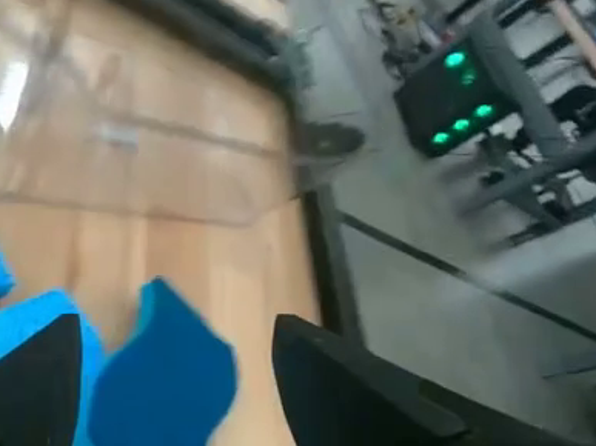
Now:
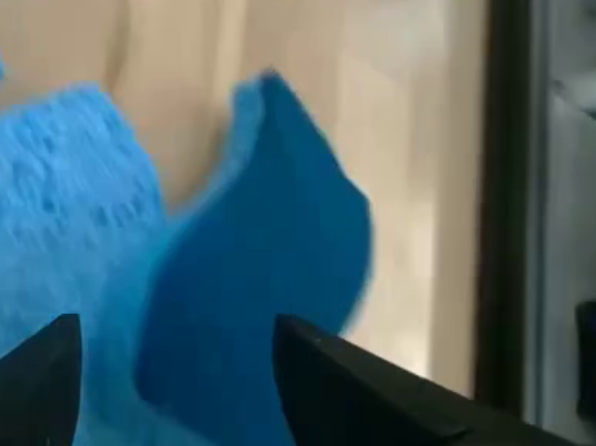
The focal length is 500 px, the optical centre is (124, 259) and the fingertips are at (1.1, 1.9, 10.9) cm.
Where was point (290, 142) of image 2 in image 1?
[173, 315]
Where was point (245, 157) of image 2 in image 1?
[146, 323]
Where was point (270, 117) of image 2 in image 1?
[159, 303]
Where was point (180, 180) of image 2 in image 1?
[112, 342]
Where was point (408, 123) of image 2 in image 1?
[262, 301]
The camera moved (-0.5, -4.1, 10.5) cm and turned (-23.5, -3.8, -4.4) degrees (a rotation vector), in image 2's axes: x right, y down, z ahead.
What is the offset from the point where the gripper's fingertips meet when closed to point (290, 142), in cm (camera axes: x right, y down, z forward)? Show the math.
Match in image 1: (173, 315)
Lens distortion: small
Without the rotation = (173, 315) rotated by (23.5, 3.8, 4.4) degrees = (213, 110)
Parallax in x = 213 − 290 = -77 px
Pixels from centre = 213 − 124 = 89 px
Depth = (focal length × move right − pixels from centre × move ahead) / parallax = (500 × (-0.5) − 89 × 10.5) / (-77) = (-250 − 934.5) / (-77) = -1184.5 / (-77) = 15.4 cm
Right of the camera = (x − centre x) × depth / focal length = (290 − 124) × 15.4 / 500 = 5.1 cm
Down from the camera = (y − centre y) × depth / focal length = (142 − 259) × 15.4 / 500 = -3.6 cm
From the fingertips = (right, down, depth) − fingertips = (5.1, -3.6, 15.4) − (1.1, 1.9, 10.9) = (4.0, -5.5, 4.5) cm
Would the fingertips close on that exact spot? no
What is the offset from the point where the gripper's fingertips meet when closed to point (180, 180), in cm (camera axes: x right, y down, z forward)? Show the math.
Match in image 1: (112, 342)
Lens distortion: small
Without the rotation = (112, 342) rotated by (23.5, 3.8, 4.4) degrees = (147, 134)
Parallax in y = 134 − 180 = -46 px
Pixels from centre = 134 − 259 = -125 px
Depth = (focal length × move down − pixels from centre × move ahead) / parallax = (500 × (-4.1) − (-125) × 10.5) / (-46) = (-2050 − (-1312.5)) / (-46) = -737.5 / (-46) = 16.0 cm
Right of the camera = (x − centre x) × depth / focal length = (180 − 124) × 16.0 / 500 = 1.8 cm
Down from the camera = (y − centre y) × depth / focal length = (180 − 259) × 16.0 / 500 = -2.5 cm
From the fingertips = (right, down, depth) − fingertips = (1.8, -2.5, 16.0) − (1.1, 1.9, 10.9) = (0.7, -4.4, 5.1) cm
Would the fingertips close on that exact spot? no
